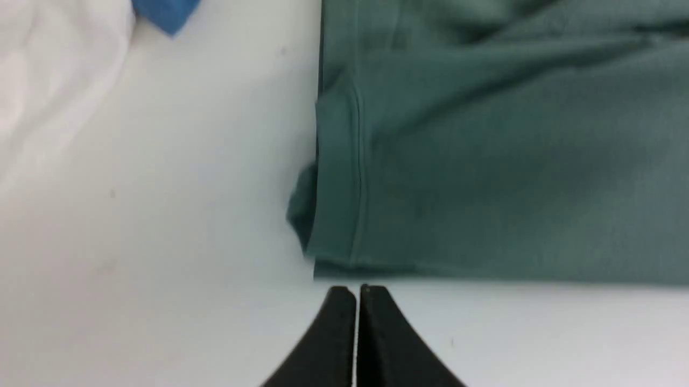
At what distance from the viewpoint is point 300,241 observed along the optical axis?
305 mm

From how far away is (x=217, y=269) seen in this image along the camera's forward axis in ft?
1.009

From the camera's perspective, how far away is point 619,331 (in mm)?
299

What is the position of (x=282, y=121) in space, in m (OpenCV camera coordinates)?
(-0.040, -0.049, 0.303)

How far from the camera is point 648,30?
282 millimetres

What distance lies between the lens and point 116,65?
0.297m

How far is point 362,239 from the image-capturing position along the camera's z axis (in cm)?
30.3

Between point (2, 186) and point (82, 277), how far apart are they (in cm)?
7.3

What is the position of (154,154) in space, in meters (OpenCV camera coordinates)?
(-0.121, -0.028, 0.307)

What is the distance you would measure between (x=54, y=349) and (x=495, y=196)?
29.4 cm

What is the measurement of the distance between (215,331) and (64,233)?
11.5cm

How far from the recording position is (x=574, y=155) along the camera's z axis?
27.6 cm

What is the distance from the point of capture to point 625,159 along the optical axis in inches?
10.78

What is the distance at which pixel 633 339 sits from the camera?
0.299 metres

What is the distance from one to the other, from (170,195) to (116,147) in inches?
1.80

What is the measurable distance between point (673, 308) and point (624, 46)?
0.528 feet

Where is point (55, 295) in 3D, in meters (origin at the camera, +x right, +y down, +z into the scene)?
(-0.187, 0.061, 0.313)
